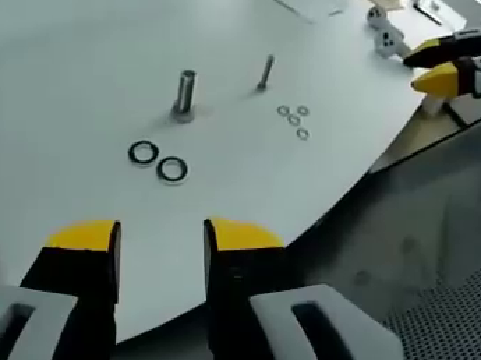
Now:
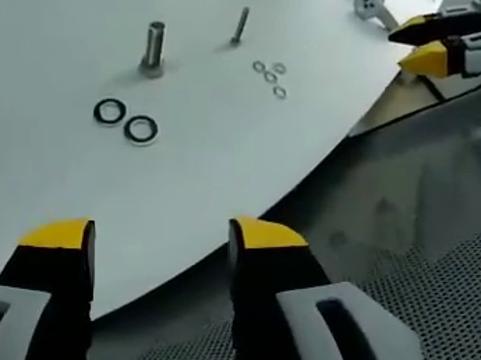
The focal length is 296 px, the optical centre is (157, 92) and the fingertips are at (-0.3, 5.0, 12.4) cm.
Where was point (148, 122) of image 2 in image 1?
[179, 163]
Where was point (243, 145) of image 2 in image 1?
[268, 184]
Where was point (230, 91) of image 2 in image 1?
[256, 134]
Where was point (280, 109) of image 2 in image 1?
[303, 149]
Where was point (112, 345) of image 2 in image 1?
out of view
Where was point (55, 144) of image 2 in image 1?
[90, 181]
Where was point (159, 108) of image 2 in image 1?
[190, 150]
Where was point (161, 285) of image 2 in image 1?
[185, 312]
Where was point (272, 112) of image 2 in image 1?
[295, 152]
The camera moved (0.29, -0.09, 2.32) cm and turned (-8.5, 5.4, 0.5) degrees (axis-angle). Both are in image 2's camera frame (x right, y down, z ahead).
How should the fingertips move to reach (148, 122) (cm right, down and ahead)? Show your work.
Same point in image 1: (179, 163)
Lens distortion: small
With the camera's turn undone = (179, 163) rotated by (8.5, -5.4, -0.5) degrees = (151, 118)
Parallax in y = 118 - 122 = -4 px, too small to triangulate
Estimated depth ≈ 31.3 cm
Right of the camera = (x - centre x) * depth / focal length = (148 - 157) * 31.3 / 296 = -1.0 cm
Down from the camera = (y - centre y) * depth / focal length = (122 - 92) * 31.3 / 296 = 3.2 cm
From the fingertips = (right, down, depth) - fingertips = (-1.0, 3.2, 31.3) - (-0.3, 5.0, 12.4) = (-0.7, -1.8, 18.9) cm
If I closed now, would that point be between the fingertips? no
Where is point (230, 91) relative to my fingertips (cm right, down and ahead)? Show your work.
Same point in image 1: (256, 134)
Lens distortion: small
With the camera's turn undone = (256, 134) rotated by (8.5, -5.4, -0.5) degrees = (225, 89)
Parallax in x = 225 - 230 = -5 px, too small to triangulate
Estimated depth ≈ 35.3 cm
Right of the camera ≈ 8.9 cm
Down from the camera ≈ -0.1 cm
From the fingertips = (right, down, depth) - fingertips = (8.9, -0.1, 35.3) - (-0.3, 5.0, 12.4) = (9.2, -5.1, 22.9) cm
If I closed now, would that point be between the fingertips? no
